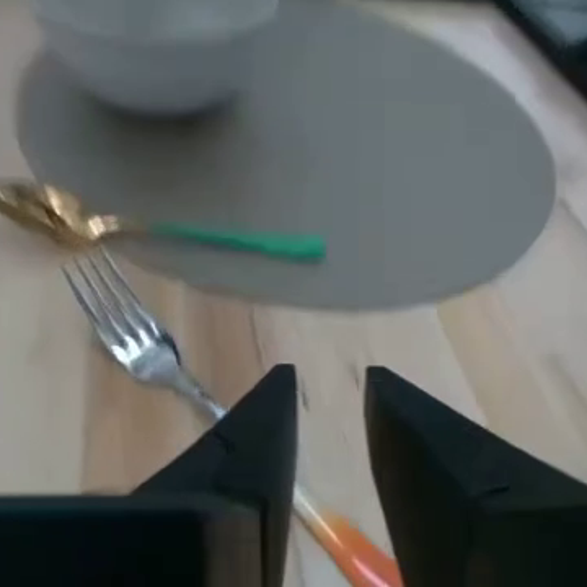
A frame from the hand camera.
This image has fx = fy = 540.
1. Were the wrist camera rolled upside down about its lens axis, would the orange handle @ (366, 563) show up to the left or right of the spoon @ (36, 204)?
Left.
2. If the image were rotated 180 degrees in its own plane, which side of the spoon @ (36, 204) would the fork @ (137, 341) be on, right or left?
Left.
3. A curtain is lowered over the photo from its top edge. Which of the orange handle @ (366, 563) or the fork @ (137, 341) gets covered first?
The fork.
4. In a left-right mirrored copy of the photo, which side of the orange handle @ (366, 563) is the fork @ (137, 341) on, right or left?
Right.
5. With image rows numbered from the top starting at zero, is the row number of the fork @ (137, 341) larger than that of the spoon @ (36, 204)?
Yes.
